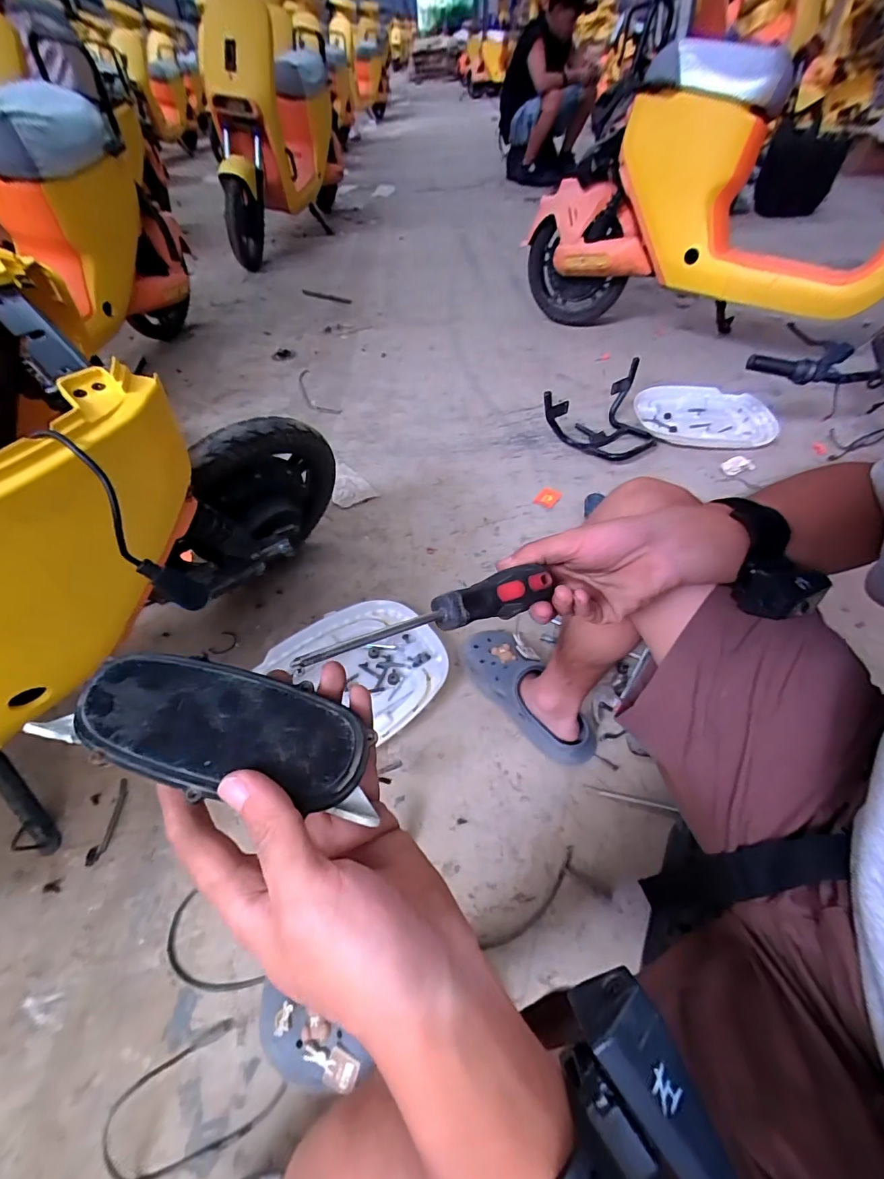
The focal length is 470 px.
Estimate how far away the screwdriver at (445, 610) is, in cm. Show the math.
Opposite edges: (296, 671), (548, 570)
Actual size parallel to the image plane: about 16.6 cm
Size in pixels = sqrt((548 - 296)^2 + (671 - 570)^2) = 271 px
Distance = focal length * actual size / size in pixels = 470 * 16.6 / 271 = 28.8 cm
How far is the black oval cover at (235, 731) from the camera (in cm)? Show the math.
Opposite edges: (82, 693), (364, 775)
Actual size parallel to the image plane: about 13.2 cm
Size in pixels = sqrt((364 - 82)^2 + (775 - 693)^2) = 294 px
Distance = focal length * actual size / size in pixels = 470 * 13.2 / 294 = 21.1 cm
